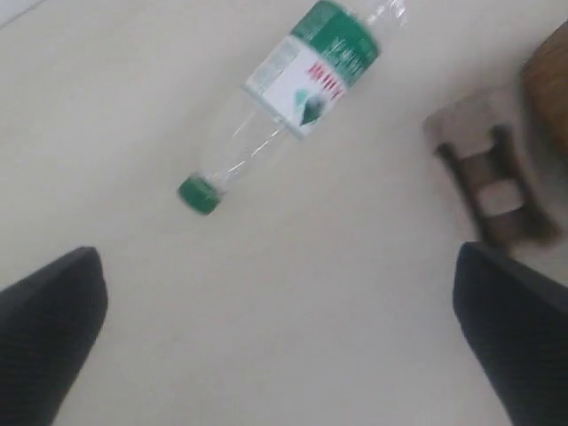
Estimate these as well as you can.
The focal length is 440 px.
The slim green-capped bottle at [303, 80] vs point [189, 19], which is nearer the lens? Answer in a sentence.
Of the two, the slim green-capped bottle at [303, 80] and point [189, 19], the one nearest the camera is the slim green-capped bottle at [303, 80].
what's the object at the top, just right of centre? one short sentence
It's a clear plastic bottle with a green cap and a green and white label.
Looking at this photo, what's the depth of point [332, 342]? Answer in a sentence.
From where the picture was taken, point [332, 342] is about 359 mm away.
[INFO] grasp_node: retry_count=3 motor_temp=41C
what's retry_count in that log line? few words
retry_count is 3
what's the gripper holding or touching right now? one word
Nothing
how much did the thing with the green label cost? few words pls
Can't tell from the photo.
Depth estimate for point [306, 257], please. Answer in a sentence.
The distance between the lens and point [306, 257] is 367 mm.
